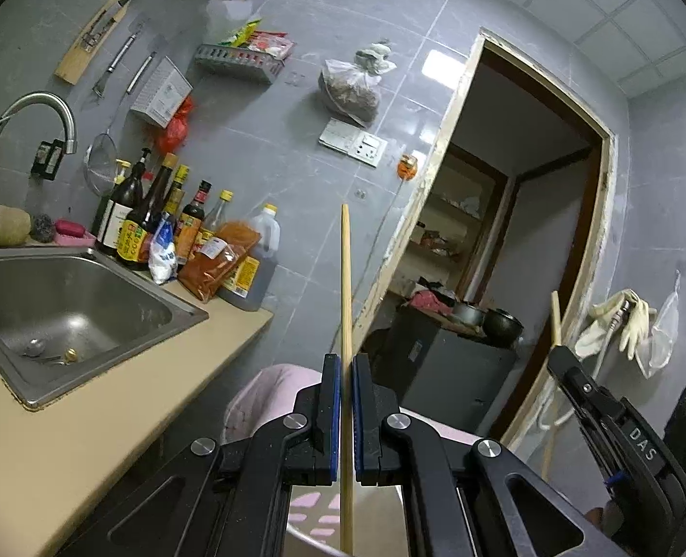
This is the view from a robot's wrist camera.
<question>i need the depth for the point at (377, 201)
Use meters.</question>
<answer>0.758 m.</answer>
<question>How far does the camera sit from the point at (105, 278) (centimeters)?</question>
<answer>46.4 cm.</answer>
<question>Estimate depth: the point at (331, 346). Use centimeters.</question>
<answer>78.2 cm.</answer>
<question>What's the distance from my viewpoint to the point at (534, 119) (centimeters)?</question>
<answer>130.7 cm.</answer>
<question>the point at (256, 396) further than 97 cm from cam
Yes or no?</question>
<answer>No.</answer>
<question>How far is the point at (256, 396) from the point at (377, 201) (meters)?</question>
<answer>0.558 m.</answer>
